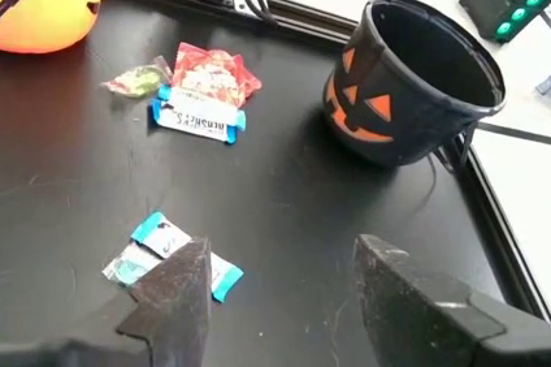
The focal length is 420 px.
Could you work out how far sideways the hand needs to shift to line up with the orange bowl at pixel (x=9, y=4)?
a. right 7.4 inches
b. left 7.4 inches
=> b
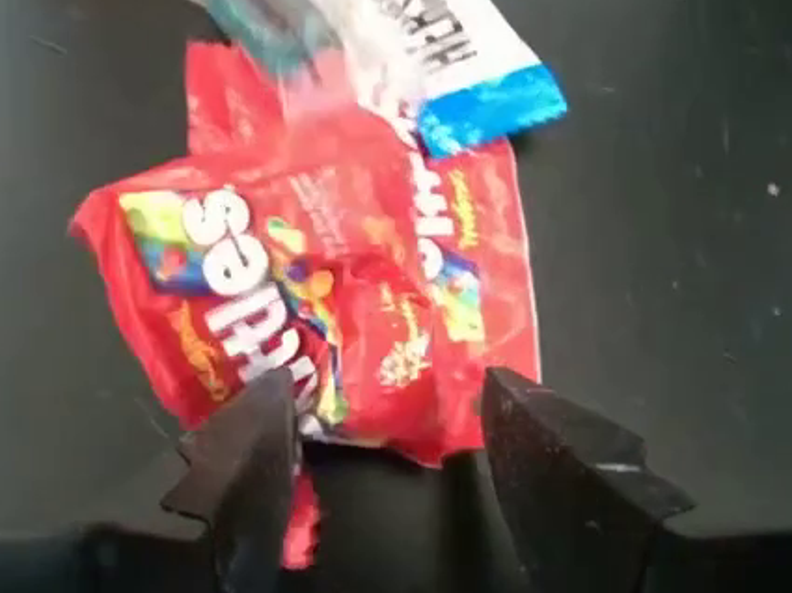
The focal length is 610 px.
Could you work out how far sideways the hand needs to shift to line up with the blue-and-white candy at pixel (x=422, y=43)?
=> Right 0.5 inches.
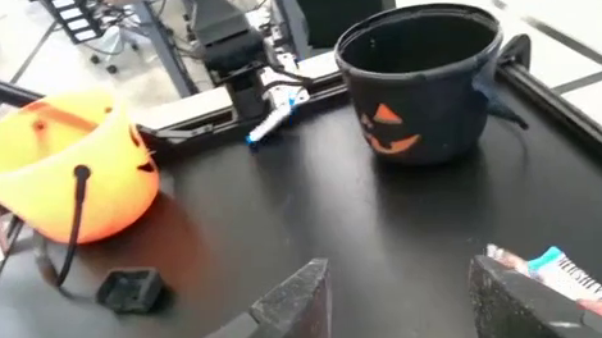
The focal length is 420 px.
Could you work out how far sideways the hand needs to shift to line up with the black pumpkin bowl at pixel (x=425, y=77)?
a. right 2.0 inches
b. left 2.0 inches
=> a
